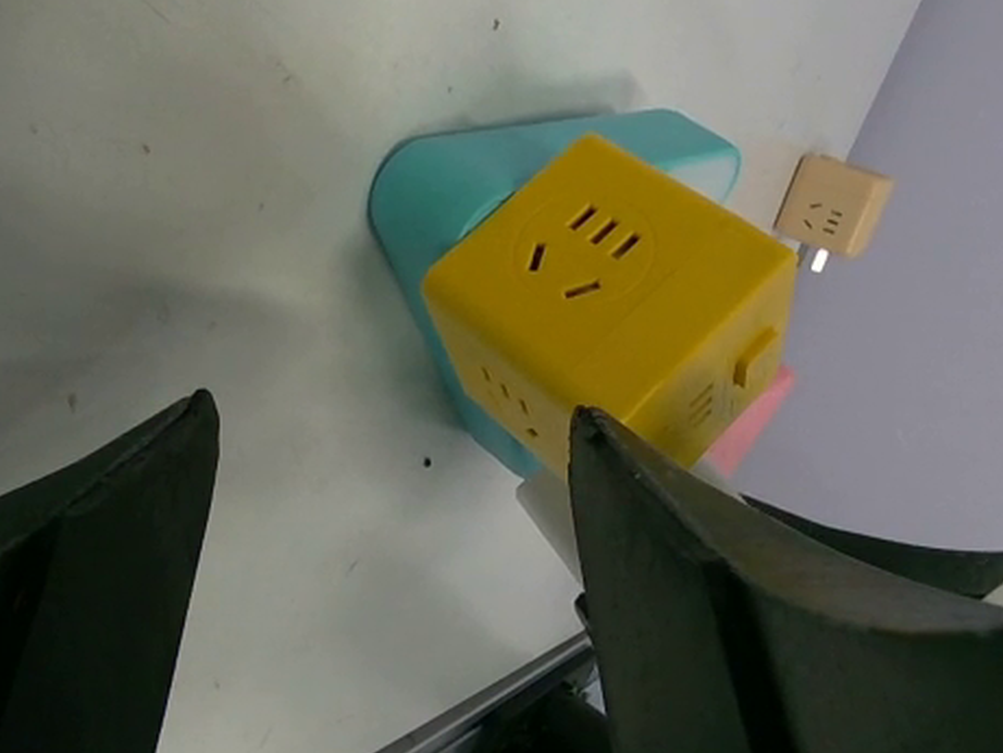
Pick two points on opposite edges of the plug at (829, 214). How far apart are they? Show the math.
Real size ≈ 5.9 cm
Endpoints: (816, 249), (849, 166)
Apparent size = √((849 − 816)² + (249 − 166)²) = 89 px
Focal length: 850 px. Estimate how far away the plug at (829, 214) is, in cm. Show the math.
Depth = focal length × real size / apparent size = 850 × 5.9 / 89 = 56.3 cm
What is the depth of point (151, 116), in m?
0.15
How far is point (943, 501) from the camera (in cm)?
73.8
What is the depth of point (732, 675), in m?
0.07
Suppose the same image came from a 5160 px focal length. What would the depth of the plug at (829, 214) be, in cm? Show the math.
Depth = focal length × real size / apparent size = 5160 × 5.9 / 89 = 342.1 cm
